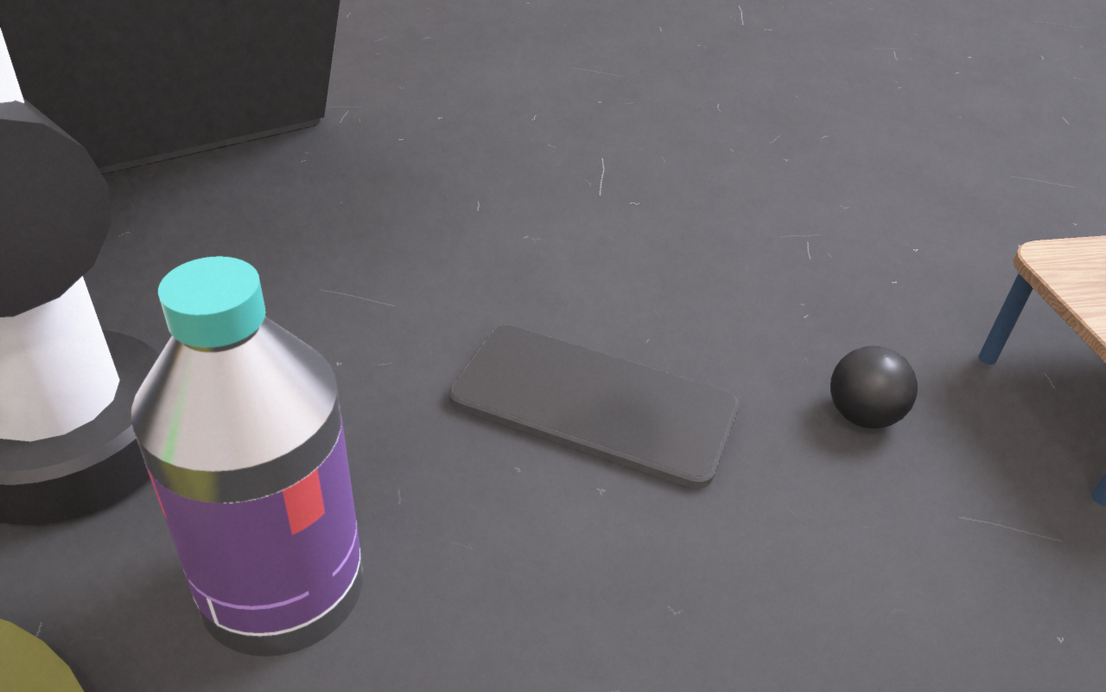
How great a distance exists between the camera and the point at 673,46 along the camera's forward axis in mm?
847

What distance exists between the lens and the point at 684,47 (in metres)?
0.85

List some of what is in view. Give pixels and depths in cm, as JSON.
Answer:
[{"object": "ball", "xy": [873, 387], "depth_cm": 44.9}]

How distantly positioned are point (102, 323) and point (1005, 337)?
0.51 m

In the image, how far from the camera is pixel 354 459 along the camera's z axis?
441mm

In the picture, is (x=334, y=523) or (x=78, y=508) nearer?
(x=334, y=523)

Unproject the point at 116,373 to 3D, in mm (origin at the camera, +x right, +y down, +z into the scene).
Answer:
(-203, 13, 420)

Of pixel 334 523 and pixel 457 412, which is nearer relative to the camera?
pixel 334 523

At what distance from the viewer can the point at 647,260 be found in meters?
0.58

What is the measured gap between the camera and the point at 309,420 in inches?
11.87

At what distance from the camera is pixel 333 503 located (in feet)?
1.08

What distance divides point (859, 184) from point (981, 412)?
23.8cm

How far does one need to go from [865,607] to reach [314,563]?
23.4cm

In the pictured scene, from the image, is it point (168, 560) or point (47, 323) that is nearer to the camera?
point (47, 323)

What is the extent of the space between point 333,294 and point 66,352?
179mm

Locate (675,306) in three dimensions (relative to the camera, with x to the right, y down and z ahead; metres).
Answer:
(0.074, -0.024, 0.546)

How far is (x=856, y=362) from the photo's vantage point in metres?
0.46

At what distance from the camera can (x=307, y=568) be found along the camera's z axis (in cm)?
33.5
